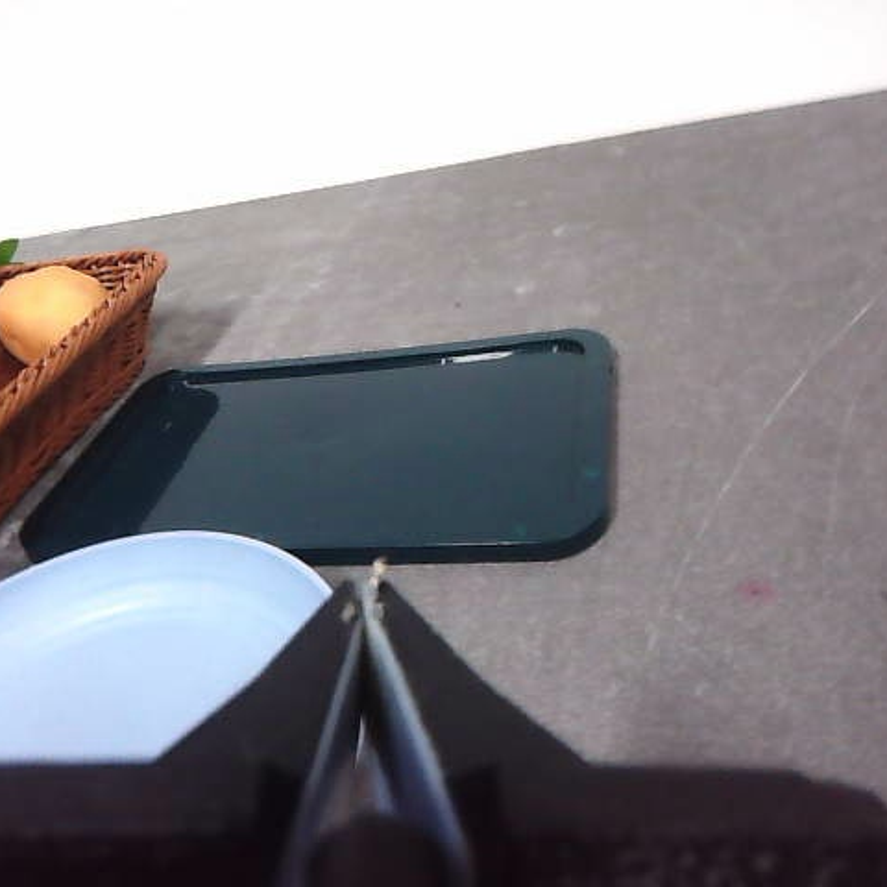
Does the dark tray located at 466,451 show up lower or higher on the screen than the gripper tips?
higher
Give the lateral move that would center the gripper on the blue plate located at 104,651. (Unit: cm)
9.8 cm to the left
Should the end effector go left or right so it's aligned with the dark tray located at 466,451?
right
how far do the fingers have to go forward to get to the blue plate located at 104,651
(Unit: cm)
15.9 cm
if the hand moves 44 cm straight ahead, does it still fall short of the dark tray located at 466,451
nope
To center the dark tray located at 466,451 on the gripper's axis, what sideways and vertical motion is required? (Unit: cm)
4.4 cm to the right; 6.4 cm down
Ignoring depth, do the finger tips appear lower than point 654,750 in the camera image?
nope
